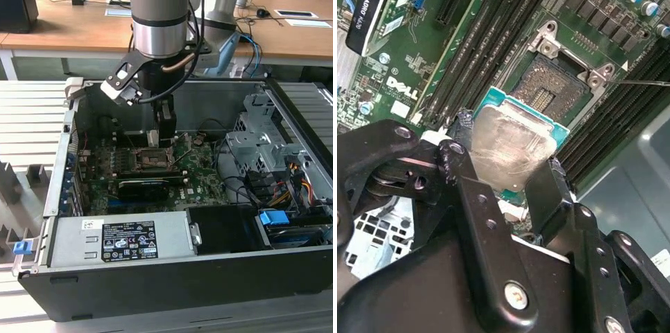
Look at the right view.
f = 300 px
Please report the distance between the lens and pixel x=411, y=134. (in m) 0.104 m
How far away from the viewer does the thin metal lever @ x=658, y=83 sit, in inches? 9.3 in
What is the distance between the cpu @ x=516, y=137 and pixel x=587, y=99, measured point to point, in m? 0.125 m
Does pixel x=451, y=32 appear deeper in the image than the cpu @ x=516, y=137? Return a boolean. True
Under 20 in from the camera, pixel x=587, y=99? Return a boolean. True
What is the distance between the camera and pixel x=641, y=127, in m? 0.260 m
